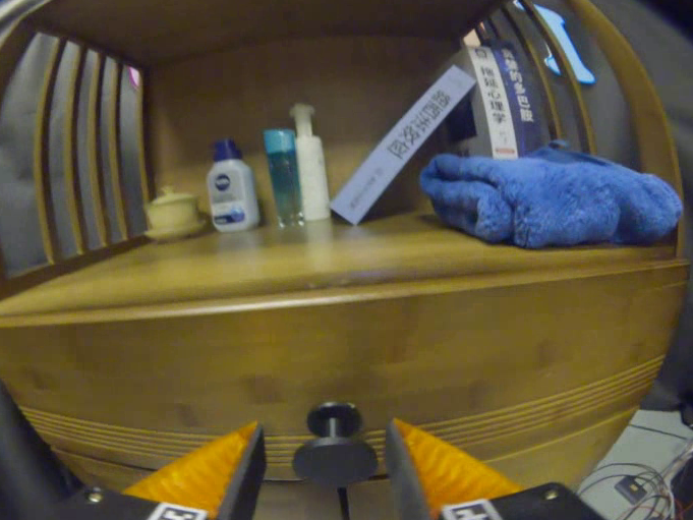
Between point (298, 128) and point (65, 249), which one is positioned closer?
point (65, 249)

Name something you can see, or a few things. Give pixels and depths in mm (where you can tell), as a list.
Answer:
- towel (549,198): 160 mm
- countertop (280,265)
- shut drawer (330,361): 142 mm

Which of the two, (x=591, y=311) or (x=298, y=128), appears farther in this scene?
(x=298, y=128)

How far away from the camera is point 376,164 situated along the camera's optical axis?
0.337 metres

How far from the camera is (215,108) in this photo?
46.4 centimetres

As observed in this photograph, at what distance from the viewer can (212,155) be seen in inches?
19.05

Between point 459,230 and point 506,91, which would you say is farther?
point 506,91

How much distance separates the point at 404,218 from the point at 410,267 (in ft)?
0.792

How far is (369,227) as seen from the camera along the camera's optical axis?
32.2 centimetres

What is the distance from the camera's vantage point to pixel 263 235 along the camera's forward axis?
1.111 feet

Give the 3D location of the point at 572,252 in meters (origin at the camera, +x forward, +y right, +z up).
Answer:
(0.161, 0.130, 0.010)

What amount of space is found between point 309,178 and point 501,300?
1.161 ft

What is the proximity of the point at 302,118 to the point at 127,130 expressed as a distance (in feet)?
0.935

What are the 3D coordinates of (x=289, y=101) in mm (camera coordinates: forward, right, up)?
(475, -86, 296)

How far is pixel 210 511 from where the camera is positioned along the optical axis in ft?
0.198

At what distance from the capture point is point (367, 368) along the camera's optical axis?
14.3 centimetres

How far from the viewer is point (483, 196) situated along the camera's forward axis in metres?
0.186

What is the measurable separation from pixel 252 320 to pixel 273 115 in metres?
0.458
